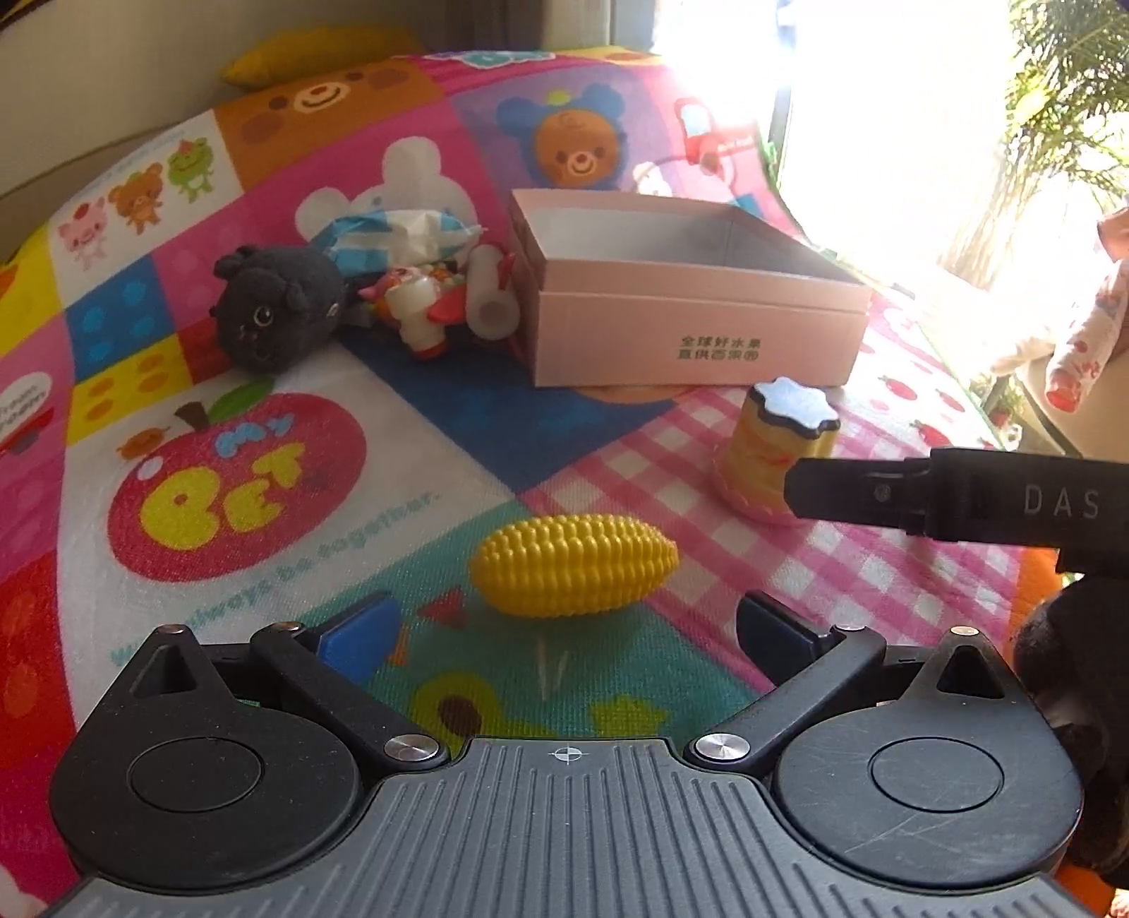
If a flash went off at the camera, which object would its light reach last, the black plush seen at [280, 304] or the yellow toy corn? -> the black plush
Which side of the black plush is the inner side, facing the yellow toy corn, in the image, left or right? -> right
If you listed the objects in the order a Hebrew reader scans a line, which comes first, the yellow toy corn or the black plush? -> the yellow toy corn
To drag a selection box from the center of the black plush to the center of the yellow toy corn in top-origin pixel coordinates, would the y displacement be positive or negative? -> positive
If the black plush were moved to exactly where the yellow toy corn is, would it look bigger in the photo? -> yes
